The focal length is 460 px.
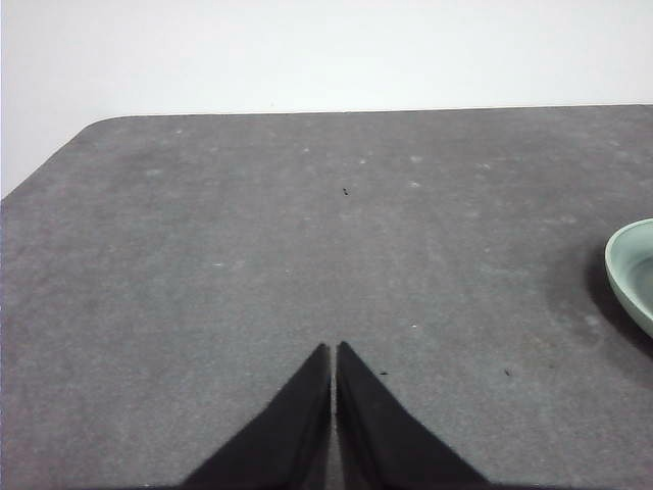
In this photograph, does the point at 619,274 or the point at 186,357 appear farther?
the point at 619,274

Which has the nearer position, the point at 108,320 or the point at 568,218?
the point at 108,320

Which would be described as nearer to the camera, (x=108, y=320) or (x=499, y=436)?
(x=499, y=436)

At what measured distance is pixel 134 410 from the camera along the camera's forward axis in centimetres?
25.2

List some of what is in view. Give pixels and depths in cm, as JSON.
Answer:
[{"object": "green plate", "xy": [633, 271], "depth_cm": 36.2}]

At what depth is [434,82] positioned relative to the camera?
693mm

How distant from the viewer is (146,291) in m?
0.339

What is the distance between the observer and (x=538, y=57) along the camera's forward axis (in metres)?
0.688

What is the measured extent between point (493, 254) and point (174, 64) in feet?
1.689

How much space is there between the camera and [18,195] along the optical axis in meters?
0.470

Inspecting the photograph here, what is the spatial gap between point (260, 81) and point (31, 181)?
0.326 meters

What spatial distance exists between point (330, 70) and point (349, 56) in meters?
0.034

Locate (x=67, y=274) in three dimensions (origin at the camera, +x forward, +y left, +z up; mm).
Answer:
(357, 204, -22)

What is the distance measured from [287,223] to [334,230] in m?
0.045

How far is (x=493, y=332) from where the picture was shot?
0.999ft

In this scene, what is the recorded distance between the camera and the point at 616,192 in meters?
0.477

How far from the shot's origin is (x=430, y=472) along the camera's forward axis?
6.9 cm

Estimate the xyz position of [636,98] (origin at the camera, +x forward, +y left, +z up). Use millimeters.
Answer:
(736, -478, 233)
